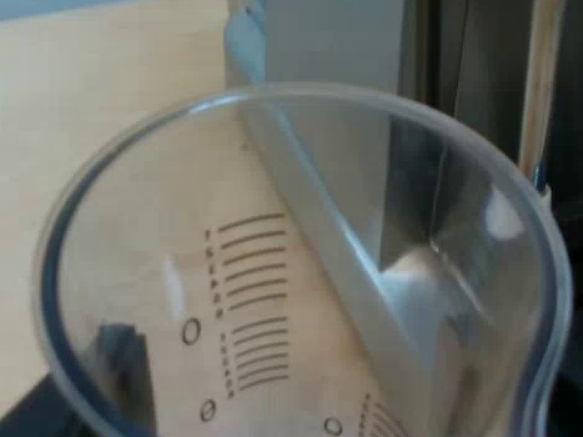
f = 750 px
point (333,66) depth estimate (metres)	0.244
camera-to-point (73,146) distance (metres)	0.370
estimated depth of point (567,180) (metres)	0.246
